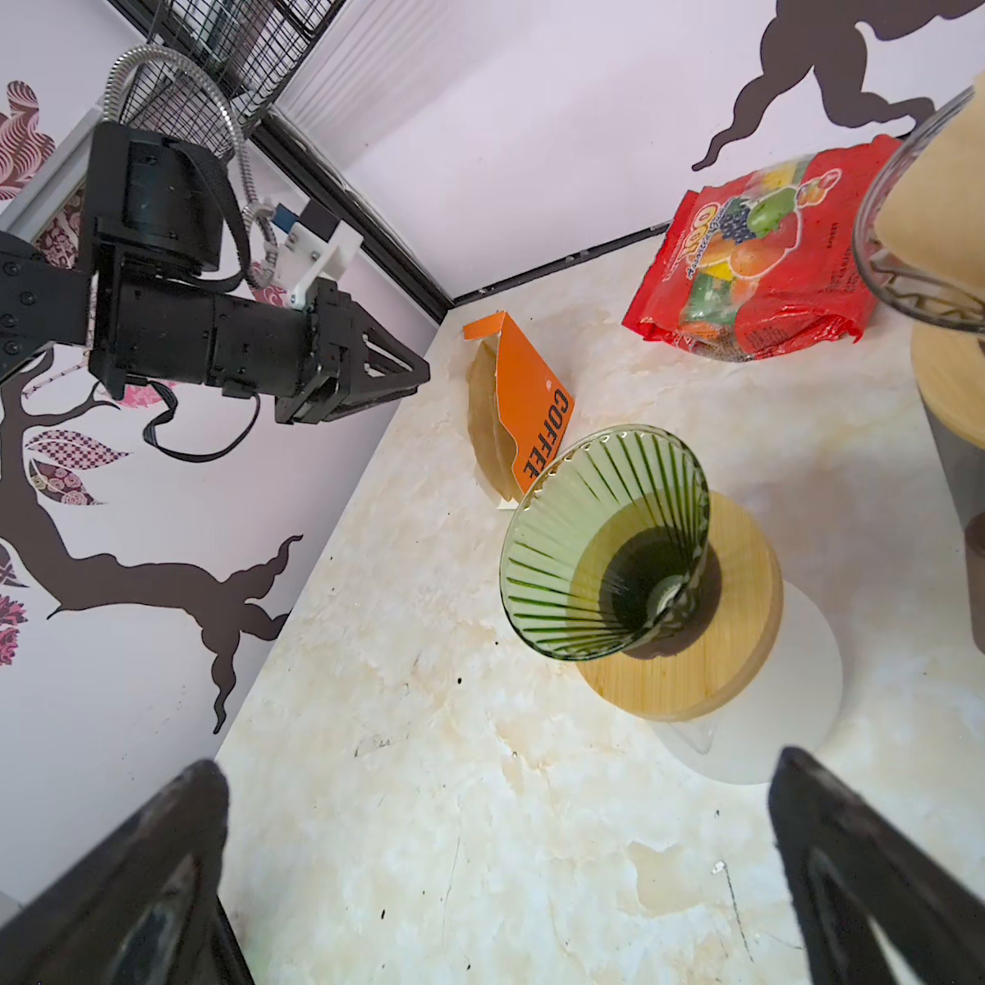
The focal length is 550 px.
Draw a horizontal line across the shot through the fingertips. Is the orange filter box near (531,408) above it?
yes
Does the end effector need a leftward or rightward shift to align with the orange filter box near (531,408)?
right
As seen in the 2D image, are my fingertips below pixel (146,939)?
no
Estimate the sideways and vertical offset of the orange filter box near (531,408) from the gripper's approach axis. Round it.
0.04 m right, 0.08 m down
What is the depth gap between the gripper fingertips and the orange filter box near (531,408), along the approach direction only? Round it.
about 0.38 m
